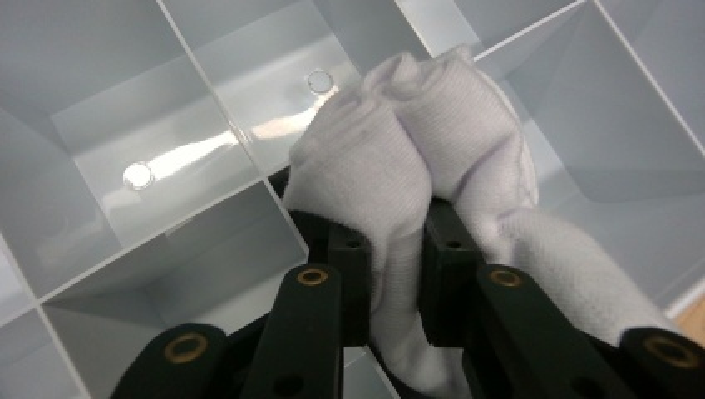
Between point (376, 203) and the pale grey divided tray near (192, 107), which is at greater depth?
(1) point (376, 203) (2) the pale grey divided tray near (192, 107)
2
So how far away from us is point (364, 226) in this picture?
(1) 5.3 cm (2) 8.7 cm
2
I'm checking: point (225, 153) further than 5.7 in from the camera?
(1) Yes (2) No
1
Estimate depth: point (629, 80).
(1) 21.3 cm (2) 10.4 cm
1
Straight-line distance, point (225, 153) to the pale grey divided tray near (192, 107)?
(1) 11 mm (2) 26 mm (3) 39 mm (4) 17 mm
3
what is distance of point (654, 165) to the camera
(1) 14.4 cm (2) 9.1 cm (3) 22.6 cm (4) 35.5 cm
3
